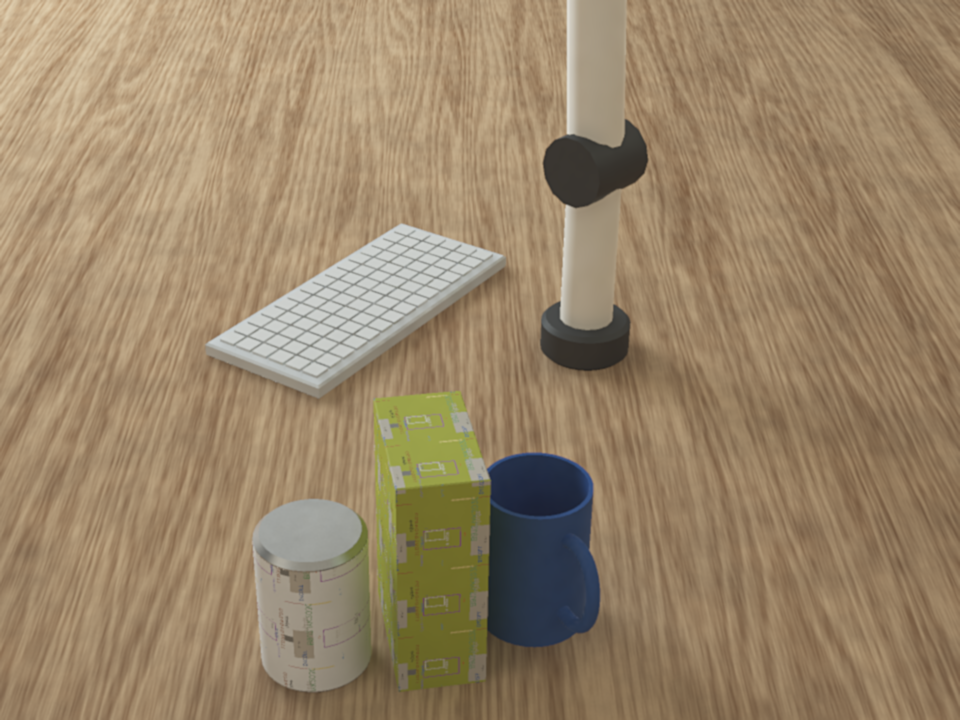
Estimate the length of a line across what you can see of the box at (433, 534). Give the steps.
Physical span ≈ 19.5 cm
Edges: (430, 393), (437, 686)
Apparent span = √((437 − 430)² + (686 − 393)²) = 293 px
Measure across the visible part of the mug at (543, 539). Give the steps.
Physical span ≈ 13.3 cm
Edges: (543, 453), (543, 646)
Apparent span = 646 − 453 = 193 px
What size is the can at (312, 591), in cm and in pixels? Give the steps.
Physical span ≈ 12.6 cm
Edges: (308, 499), (318, 691)
Apparent span = √((318 − 308)² + (691 − 499)²) = 192 px
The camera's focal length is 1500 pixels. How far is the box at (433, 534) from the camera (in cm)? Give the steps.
Depth = focal length × physical span ÷ apparent span = 1500 × 19.5 ÷ 293 = 99.8 cm
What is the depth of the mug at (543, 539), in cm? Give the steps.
Depth = focal length × physical span ÷ apparent span = 1500 × 13.3 ÷ 193 = 103.4 cm
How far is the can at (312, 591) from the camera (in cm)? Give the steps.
Depth = focal length × physical span ÷ apparent span = 1500 × 12.6 ÷ 192 = 98.4 cm
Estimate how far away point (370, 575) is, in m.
1.10
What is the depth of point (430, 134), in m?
1.81
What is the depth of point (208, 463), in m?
1.22
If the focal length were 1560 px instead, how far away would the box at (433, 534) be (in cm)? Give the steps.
Depth = focal length × physical span ÷ apparent span = 1560 × 19.5 ÷ 293 = 103.8 cm
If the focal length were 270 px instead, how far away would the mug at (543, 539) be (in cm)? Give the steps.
Depth = focal length × physical span ÷ apparent span = 270 × 13.3 ÷ 193 = 18.6 cm
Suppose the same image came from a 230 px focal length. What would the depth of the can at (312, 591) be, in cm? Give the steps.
Depth = focal length × physical span ÷ apparent span = 230 × 12.6 ÷ 192 = 15.1 cm
